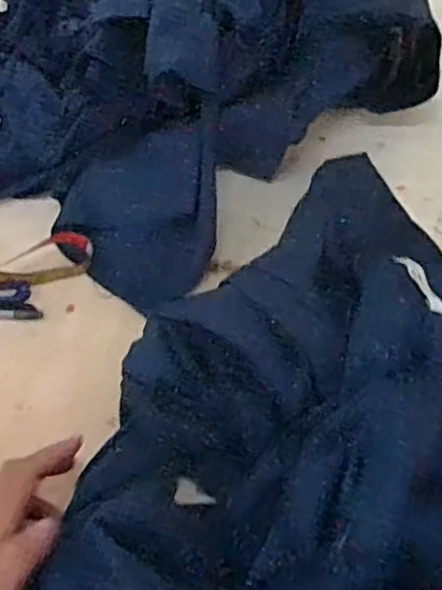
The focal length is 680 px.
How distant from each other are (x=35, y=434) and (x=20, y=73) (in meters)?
0.43

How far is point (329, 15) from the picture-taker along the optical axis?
0.69 m

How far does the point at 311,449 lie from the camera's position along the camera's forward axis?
44.4 cm

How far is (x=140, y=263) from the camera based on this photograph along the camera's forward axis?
59.6 cm

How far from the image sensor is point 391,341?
51.3 centimetres

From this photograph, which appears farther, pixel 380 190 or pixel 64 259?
pixel 380 190

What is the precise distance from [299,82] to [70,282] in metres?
0.32

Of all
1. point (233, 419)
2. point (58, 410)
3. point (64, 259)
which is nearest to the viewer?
point (233, 419)

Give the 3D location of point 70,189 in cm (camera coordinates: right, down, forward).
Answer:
(-14.6, -10.2, 64.0)

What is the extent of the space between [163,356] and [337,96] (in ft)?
1.24

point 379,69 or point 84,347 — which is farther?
point 379,69

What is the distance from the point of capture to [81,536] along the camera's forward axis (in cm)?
41.1

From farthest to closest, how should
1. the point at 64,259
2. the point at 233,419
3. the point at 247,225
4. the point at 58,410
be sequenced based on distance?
the point at 247,225, the point at 64,259, the point at 58,410, the point at 233,419

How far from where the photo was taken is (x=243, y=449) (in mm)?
451

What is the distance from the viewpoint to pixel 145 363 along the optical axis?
485mm

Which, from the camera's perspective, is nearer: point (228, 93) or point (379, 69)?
point (228, 93)

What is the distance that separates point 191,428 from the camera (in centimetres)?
46.0

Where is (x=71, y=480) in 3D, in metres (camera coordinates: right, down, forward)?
(-0.101, 0.122, 0.462)

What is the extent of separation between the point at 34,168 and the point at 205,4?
240 millimetres

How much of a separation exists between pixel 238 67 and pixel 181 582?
46.5 cm

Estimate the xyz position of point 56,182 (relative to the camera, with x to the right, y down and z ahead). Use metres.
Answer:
(-0.162, -0.111, 0.649)

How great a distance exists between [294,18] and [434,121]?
0.717ft

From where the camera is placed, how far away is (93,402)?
1.696ft
